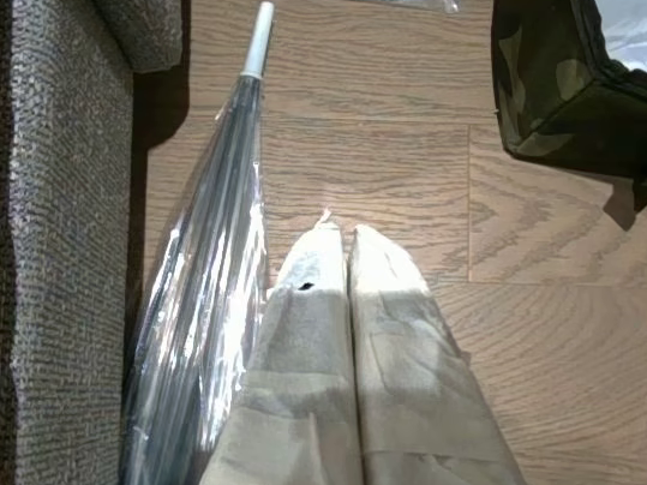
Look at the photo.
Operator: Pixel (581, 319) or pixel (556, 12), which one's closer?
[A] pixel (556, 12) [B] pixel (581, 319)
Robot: A
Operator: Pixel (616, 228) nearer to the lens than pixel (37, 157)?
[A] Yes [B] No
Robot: B
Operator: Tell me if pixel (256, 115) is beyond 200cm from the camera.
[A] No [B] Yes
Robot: A
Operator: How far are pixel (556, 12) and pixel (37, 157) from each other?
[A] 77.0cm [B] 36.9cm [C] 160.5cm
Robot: B
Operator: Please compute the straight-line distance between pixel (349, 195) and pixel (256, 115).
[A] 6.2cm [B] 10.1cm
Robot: B
